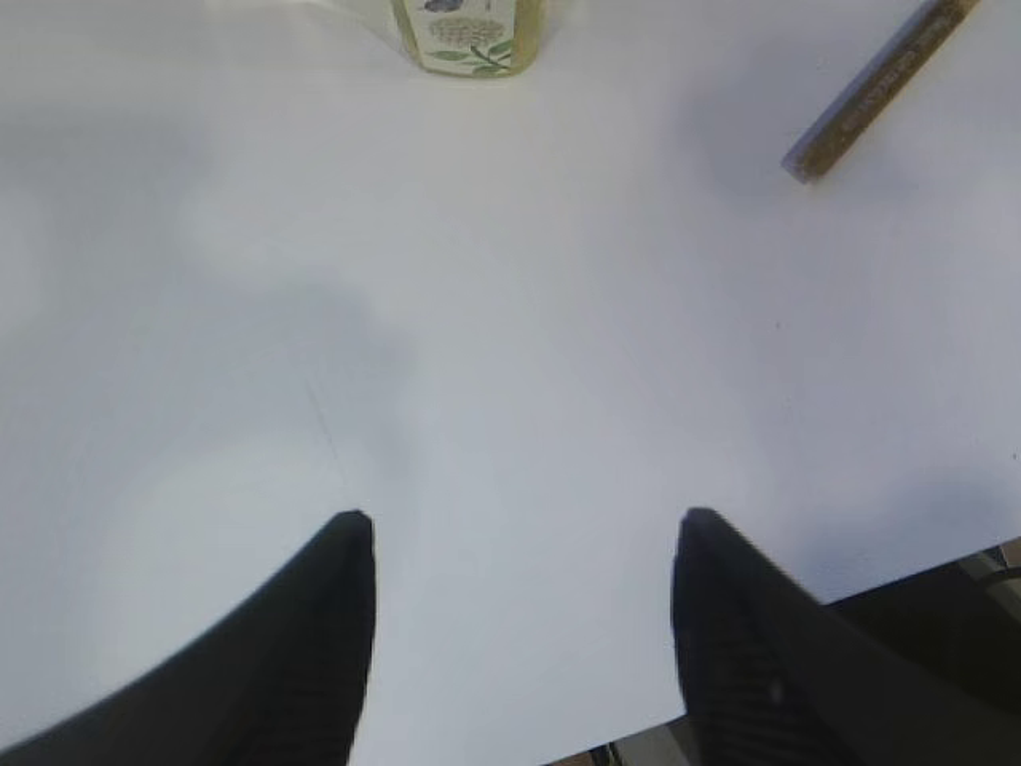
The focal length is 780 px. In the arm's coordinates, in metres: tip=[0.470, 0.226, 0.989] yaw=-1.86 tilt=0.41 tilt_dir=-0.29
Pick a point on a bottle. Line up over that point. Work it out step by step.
Bottle: pixel (463, 39)
Going straight down, the gripper lands at: (518, 453)
Offset right in the picture ≈ -0.022 m
Offset up in the picture ≈ 0.159 m
Picture right, in the arm's axes = (cos(yaw), sin(yaw)) = (cos(-1.86), sin(-1.86)) = (-0.285, -0.958)
Picture up, in the arm's axes = (-sin(yaw), cos(yaw)) = (0.958, -0.285)
Move = offset right × picture right + offset up × picture up = -0.022 × (-0.285, -0.958) + 0.159 × (0.958, -0.285) = (0.159, -0.024) m
Goal = tip + move = (0.470, 0.226) + (0.159, -0.024) = (0.629, 0.202) m
Length of the move = √(0.159² + (-0.024)²) = 0.161 m
Lined up before moving (within 0.02 m)? 0.161 ≥ 0.02, so no
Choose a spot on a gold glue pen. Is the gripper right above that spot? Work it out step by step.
Gold glue pen: pixel (930, 27)
Going straight down, the gripper lands at: (518, 453)
Offset right in the picture ≈ 0.173 m
Offset up in the picture ≈ 0.181 m
Picture right, in the arm's axes = (cos(yaw), sin(yaw)) = (cos(-1.86), sin(-1.86)) = (-0.285, -0.958)
Picture up, in the arm's axes = (-sin(yaw), cos(yaw)) = (0.958, -0.285)
Move = offset right × picture right + offset up × picture up = 0.173 × (-0.285, -0.958) + 0.181 × (0.958, -0.285) = (0.124, -0.217) m
Goal = tip + move = (0.470, 0.226) + (0.124, -0.217) = (0.594, 0.009) m
Length of the move = √(0.124² + (-0.217)²) = 0.250 m
Lined up (within 0.02 m)? 0.250 ≥ 0.02, so no
